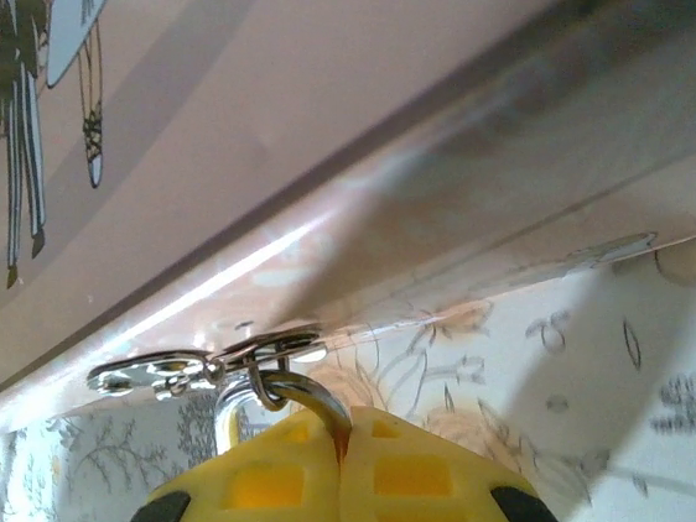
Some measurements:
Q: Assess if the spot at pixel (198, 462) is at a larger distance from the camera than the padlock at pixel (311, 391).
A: Yep.
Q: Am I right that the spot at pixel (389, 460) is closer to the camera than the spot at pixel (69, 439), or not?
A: Yep.
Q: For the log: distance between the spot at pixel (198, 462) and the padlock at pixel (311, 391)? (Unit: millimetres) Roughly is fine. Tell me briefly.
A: Close to 130 millimetres.
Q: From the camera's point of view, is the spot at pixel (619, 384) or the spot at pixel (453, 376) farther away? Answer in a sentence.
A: The spot at pixel (453, 376) is farther.
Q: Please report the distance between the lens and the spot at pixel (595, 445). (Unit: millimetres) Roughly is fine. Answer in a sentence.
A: It's 96 millimetres away.
